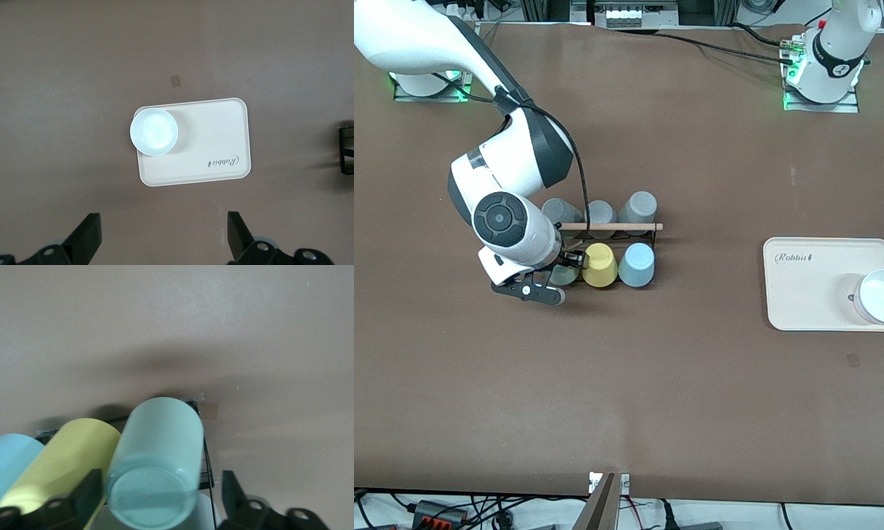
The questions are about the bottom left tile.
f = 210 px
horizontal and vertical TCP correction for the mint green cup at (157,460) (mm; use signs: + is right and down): [-2, -26]
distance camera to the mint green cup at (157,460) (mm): 129
